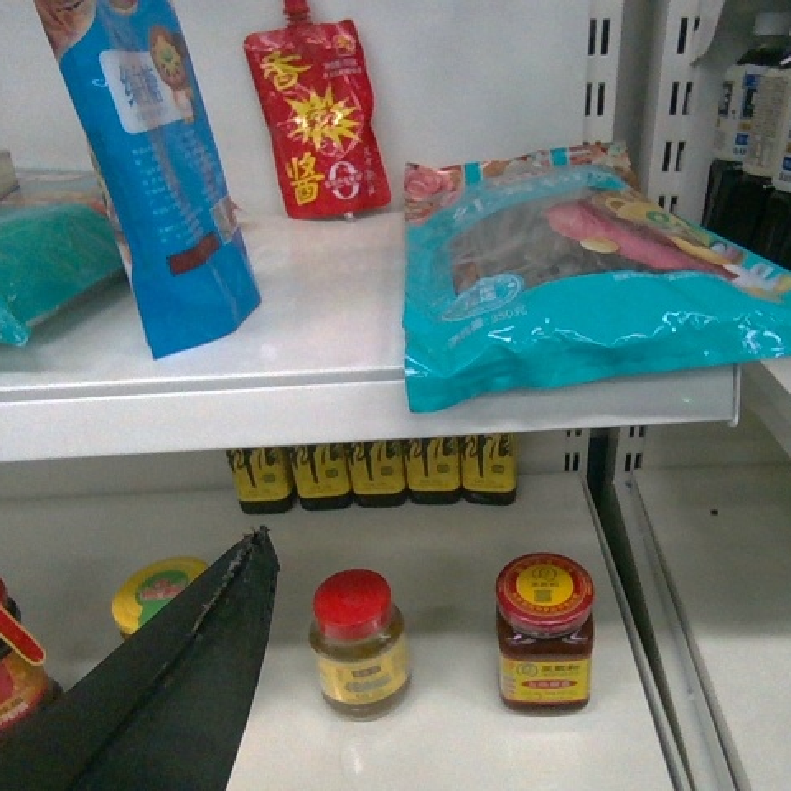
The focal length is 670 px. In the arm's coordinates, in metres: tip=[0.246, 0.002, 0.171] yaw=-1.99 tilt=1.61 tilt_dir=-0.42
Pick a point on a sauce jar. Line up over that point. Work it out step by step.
Sauce jar: at (544, 633)
Where the gripper would land: below the picture
Error right in the picture ≈ 0.031 m
Error up in the picture ≈ 0.250 m
Picture right, in the arm's axes = (cos(yaw), sin(yaw)) = (cos(-1.99), sin(-1.99)) = (-0.407, -0.913)
Picture up, in the arm's axes = (-sin(yaw), cos(yaw)) = (0.913, -0.407)
Move = error right × picture right + error up × picture up = 0.031 × (-0.407, -0.913) + 0.250 × (0.913, -0.407) = (0.216, -0.130) m
New position = tip + move = (0.246, 0.002) + (0.216, -0.130) = (0.462, -0.128) m
Length of the move = √(0.216² + (-0.130)²) = 0.252 m
Lined up to begin with (within 0.02 m)? 0.252 ≥ 0.02, so no
